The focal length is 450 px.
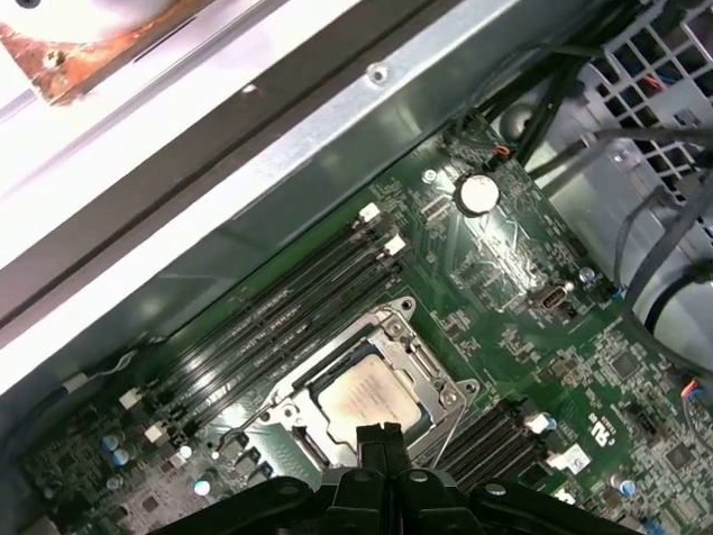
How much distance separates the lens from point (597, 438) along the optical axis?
0.238 metres

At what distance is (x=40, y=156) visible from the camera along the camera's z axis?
0.253 m

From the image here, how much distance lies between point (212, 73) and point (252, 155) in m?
0.208

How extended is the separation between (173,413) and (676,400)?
0.881 feet

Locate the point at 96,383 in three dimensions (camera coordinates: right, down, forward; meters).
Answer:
(-0.126, 0.056, 0.212)

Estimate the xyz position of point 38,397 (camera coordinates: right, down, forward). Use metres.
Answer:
(-0.119, 0.049, 0.165)

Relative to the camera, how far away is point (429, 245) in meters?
0.238

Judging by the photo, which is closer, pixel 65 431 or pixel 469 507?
pixel 469 507

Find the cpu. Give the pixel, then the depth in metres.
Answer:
[368,398], 0.225 metres

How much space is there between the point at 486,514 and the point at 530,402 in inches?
5.03

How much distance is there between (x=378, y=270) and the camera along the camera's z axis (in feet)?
0.768

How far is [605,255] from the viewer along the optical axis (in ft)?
0.836

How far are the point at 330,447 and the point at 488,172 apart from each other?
0.167 metres

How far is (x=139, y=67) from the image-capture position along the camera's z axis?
10.10 inches

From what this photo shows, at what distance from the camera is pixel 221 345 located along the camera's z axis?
229 millimetres

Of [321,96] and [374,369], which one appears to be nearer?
[321,96]

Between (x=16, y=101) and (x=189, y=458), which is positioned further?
(x=16, y=101)

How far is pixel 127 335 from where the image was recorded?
0.178 m
